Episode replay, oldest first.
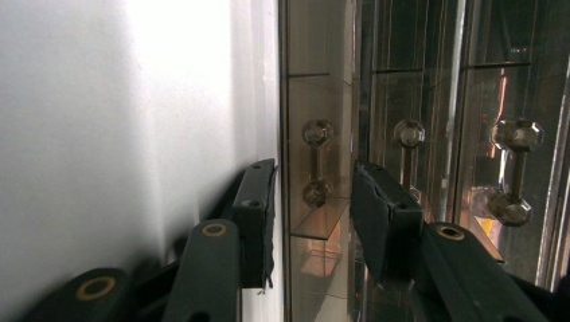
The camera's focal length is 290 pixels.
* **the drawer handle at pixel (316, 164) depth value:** 4.8 inches
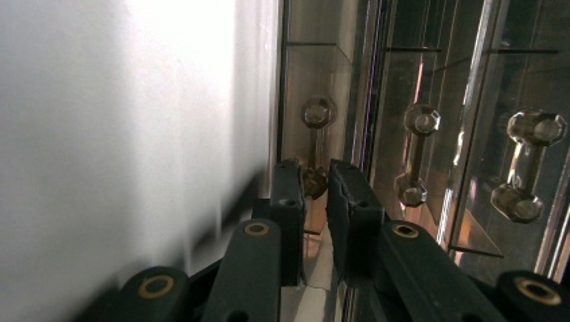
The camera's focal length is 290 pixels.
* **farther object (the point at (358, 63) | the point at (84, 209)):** The point at (358, 63)
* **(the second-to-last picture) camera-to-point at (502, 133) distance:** 3.8 inches
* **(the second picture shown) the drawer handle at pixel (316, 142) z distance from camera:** 4.0 inches
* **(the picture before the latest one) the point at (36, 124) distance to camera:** 1.7 inches
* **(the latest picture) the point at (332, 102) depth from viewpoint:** 4.2 inches
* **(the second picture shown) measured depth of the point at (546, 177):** 3.8 inches
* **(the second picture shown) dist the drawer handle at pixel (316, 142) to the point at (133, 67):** 2.6 inches
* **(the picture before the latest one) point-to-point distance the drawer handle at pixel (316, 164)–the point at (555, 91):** 3.3 inches
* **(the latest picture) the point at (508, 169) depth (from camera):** 3.8 inches
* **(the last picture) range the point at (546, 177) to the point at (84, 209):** 5.0 inches
